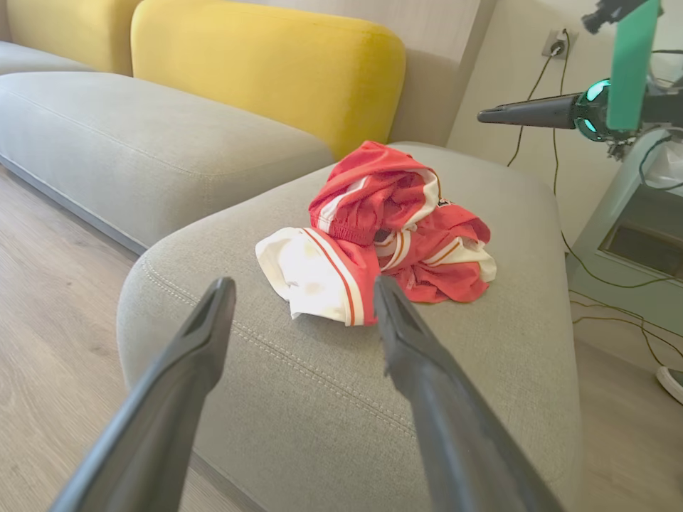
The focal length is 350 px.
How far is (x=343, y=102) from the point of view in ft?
3.32

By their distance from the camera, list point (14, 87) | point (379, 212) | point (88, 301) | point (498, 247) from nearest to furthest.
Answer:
point (379, 212) < point (498, 247) < point (88, 301) < point (14, 87)

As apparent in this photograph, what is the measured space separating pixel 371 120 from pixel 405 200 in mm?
790

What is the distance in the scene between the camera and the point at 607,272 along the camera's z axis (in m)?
1.22

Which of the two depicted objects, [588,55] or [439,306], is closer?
[439,306]

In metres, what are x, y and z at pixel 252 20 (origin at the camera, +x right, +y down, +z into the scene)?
(-0.285, -0.762, 1.068)

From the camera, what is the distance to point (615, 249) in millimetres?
1196

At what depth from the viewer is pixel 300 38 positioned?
1.01 m

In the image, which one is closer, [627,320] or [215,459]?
[215,459]

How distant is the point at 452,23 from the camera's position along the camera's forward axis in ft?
3.45

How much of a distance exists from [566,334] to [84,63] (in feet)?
6.81

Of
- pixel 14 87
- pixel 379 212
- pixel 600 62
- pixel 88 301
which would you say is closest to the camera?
pixel 379 212

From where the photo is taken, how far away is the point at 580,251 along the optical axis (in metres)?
1.26

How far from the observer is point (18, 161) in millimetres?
973

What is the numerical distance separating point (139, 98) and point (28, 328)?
705 millimetres

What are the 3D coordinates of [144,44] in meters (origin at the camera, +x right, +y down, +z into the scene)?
(-0.796, -0.857, 1.298)

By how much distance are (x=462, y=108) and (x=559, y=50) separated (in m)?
0.33

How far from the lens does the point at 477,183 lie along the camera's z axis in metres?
0.84

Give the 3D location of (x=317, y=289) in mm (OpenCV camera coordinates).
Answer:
(-24, 32, 333)

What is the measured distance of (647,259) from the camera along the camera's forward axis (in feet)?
3.84

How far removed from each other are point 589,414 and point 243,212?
2.851 feet

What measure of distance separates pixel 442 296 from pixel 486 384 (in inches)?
4.17

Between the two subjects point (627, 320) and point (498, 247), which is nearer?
point (498, 247)
